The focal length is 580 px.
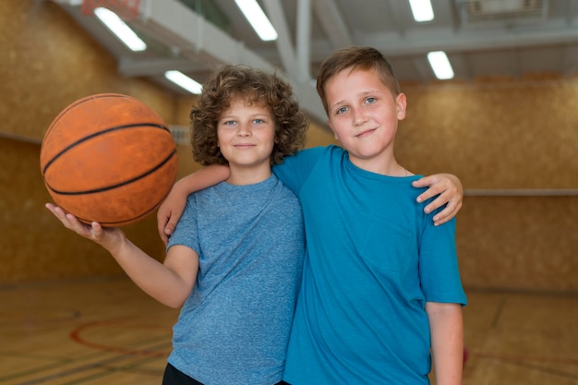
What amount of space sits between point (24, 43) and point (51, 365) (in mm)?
6223

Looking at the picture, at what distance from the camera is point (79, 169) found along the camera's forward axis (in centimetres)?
129

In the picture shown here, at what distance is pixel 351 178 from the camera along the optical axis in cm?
150

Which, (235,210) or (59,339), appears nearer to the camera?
(235,210)

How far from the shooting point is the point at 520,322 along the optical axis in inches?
266

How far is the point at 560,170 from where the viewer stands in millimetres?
10602

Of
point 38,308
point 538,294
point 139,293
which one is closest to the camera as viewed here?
point 38,308

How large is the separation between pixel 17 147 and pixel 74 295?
2.53 metres

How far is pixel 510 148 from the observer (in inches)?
429

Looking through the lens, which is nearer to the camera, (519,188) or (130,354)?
(130,354)

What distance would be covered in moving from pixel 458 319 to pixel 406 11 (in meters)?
7.90

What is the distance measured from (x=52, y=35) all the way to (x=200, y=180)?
338 inches

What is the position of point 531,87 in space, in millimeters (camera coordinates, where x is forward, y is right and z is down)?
(10867, 4559, -1980)

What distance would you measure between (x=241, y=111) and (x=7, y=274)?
26.4 feet

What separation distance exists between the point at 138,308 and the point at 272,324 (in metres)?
5.71

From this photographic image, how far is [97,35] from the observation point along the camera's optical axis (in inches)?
394

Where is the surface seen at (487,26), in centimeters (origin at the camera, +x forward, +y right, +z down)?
(870, 300, -250)

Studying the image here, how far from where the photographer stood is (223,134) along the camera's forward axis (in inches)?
61.9

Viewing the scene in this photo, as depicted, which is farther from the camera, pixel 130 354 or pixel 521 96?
pixel 521 96

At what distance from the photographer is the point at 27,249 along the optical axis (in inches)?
348

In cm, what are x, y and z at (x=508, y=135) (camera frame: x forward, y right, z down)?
(1091, 414, -108)

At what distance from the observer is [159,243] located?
40.1ft

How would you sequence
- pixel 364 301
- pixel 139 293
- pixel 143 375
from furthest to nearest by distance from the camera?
pixel 139 293
pixel 143 375
pixel 364 301
